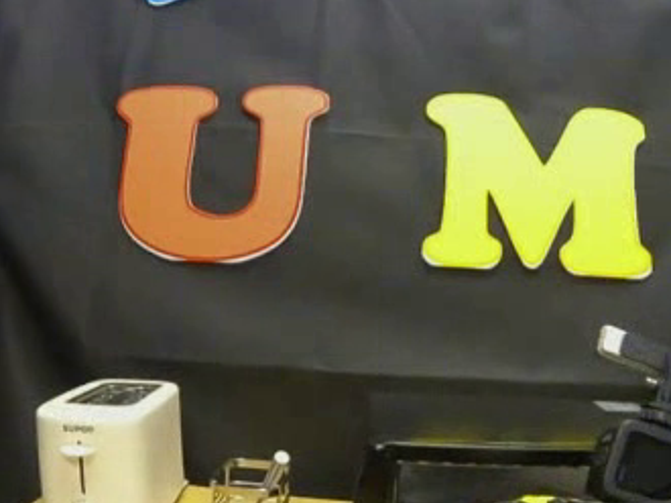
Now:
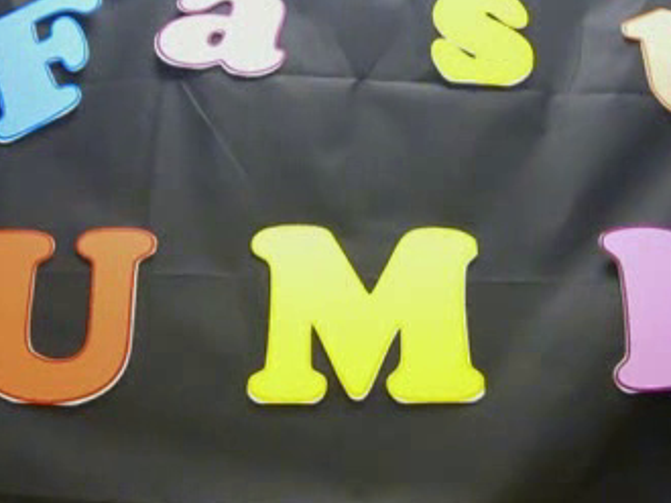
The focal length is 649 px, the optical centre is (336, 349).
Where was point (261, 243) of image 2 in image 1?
[436, 108]
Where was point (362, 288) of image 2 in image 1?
[537, 159]
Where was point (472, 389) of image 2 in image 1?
[640, 267]
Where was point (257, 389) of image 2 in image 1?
[431, 251]
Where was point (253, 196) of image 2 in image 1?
[426, 64]
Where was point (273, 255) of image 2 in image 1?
[448, 121]
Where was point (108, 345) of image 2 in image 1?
[276, 201]
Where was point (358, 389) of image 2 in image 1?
[532, 258]
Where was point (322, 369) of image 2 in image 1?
[497, 235]
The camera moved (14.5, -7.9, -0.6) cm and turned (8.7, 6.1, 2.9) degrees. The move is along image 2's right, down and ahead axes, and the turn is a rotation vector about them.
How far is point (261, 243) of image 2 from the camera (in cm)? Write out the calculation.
In image 1: (436, 108)
Lens distortion: too large to triangulate
Depth ≈ 95.0 cm
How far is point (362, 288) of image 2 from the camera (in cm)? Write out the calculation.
In image 1: (537, 159)
Lens distortion: too large to triangulate
Depth ≈ 95.2 cm
